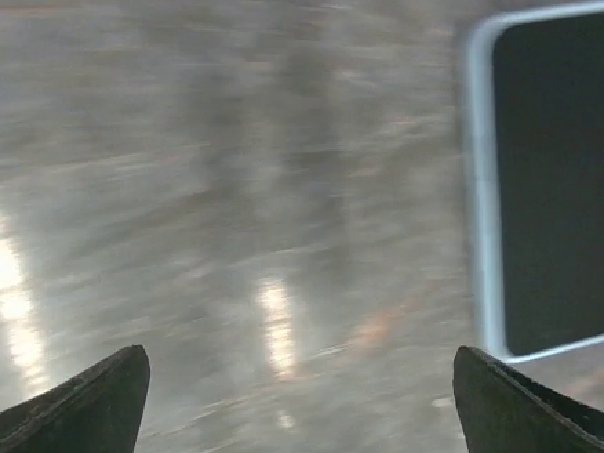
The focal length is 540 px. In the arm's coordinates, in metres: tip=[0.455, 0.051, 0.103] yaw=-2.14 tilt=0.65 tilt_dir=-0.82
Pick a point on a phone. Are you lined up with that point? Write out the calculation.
Phone: pixel (555, 75)
Going straight down, the gripper lands at: (262, 285)
Offset right in the image ≈ 0.126 m
Offset up in the image ≈ 0.088 m
Image right, in the arm's axes = (cos(yaw), sin(yaw)) = (cos(-2.14), sin(-2.14)) = (-0.539, -0.842)
Image up, in the arm's axes = (-sin(yaw), cos(yaw)) = (0.842, -0.539)
Move = offset right · image right + offset up · image up = 0.126 · (-0.539, -0.842) + 0.088 · (0.842, -0.539) = (0.006, -0.154) m
Target = tip + move = (0.455, 0.051) + (0.006, -0.154) = (0.461, -0.103) m
Distance to move = √(0.006² + (-0.154)²) = 0.154 m
Lined up (within 0.02 m)? 0.154 ≥ 0.02, so no
